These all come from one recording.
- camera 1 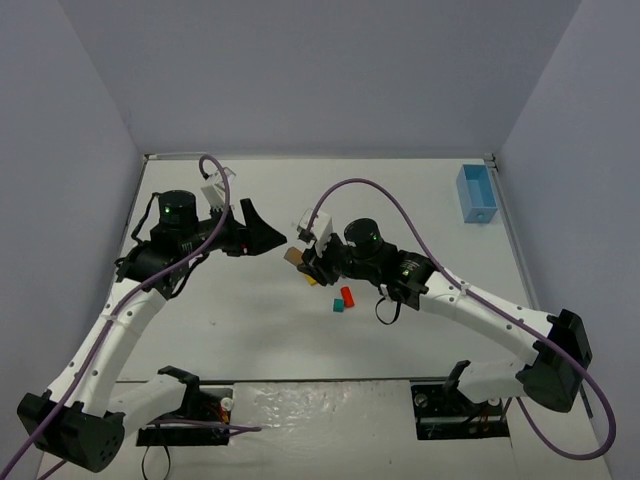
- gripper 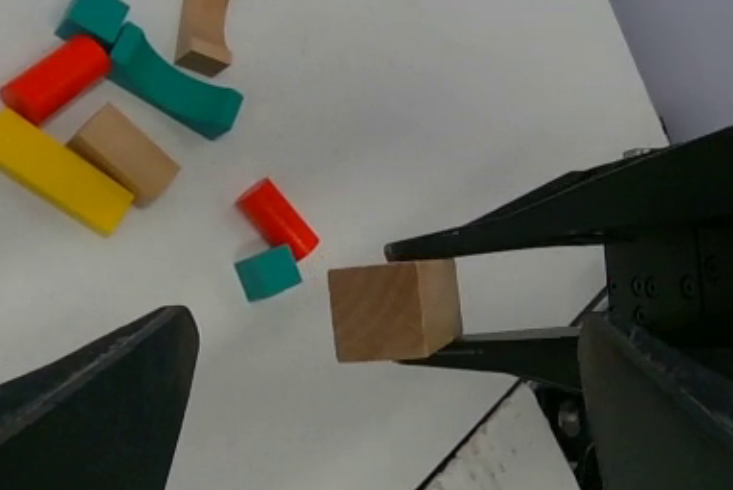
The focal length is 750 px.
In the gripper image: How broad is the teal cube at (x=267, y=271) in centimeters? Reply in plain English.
The width across the teal cube at (x=267, y=271) works out to 3.3 centimeters.
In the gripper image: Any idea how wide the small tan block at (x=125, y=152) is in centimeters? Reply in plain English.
Edge to edge, the small tan block at (x=125, y=152) spans 2.9 centimeters.
